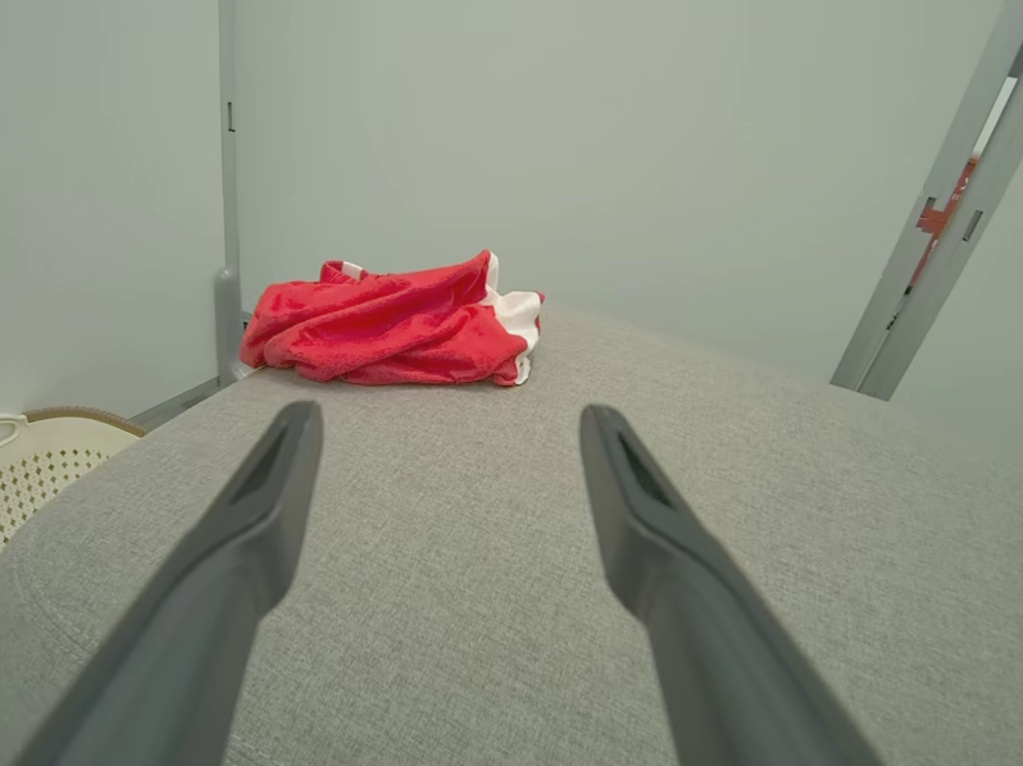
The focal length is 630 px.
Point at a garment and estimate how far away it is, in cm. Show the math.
Position in the image: (422, 325)
Edge pixels: (254, 315), (539, 318)
Span in the image = sqrt((539 - 254)^2 + (318 - 315)^2) = 285 px
Actual span ≈ 20.2 cm
Distance = focal length * actual span / span in the image = 630 * 20.2 / 285 = 44.7 cm
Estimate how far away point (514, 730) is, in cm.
23.4
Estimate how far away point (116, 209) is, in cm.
71.9
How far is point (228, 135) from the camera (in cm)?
83.1
